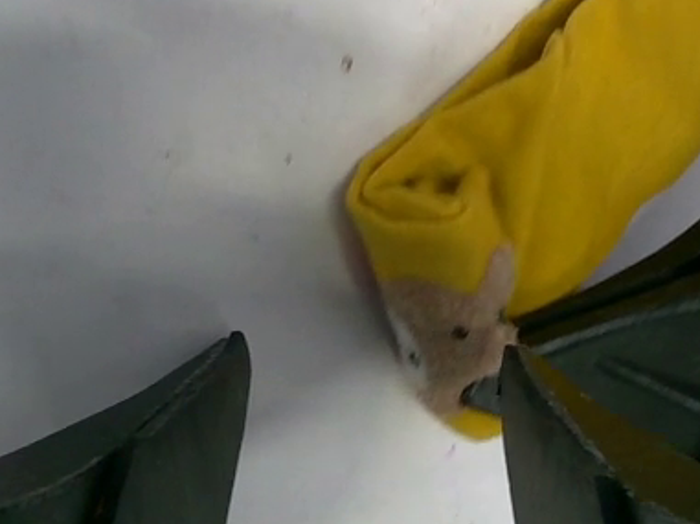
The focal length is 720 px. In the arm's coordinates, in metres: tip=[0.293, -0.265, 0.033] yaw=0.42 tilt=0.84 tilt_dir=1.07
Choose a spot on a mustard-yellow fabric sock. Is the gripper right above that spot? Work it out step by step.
Mustard-yellow fabric sock: at (610, 87)
Spot straight below the gripper: (310, 318)
Error right in the image ≈ 0.095 m
Error up in the image ≈ 0.043 m
Image right, in the arm's axes = (cos(yaw), sin(yaw)) = (cos(0.42), sin(0.42)) = (0.913, 0.408)
Image up, in the arm's axes = (-sin(yaw), cos(yaw)) = (-0.408, 0.913)
Move = error right × image right + error up × image up = 0.095 × (0.913, 0.408) + 0.043 × (-0.408, 0.913) = (0.069, 0.078) m
Goal = tip + move = (0.293, -0.265) + (0.069, 0.078) = (0.362, -0.187) m
Distance to move = √(0.069² + 0.078²) = 0.104 m
Lined up (within 0.02 m)? 0.104 ≥ 0.02, so no
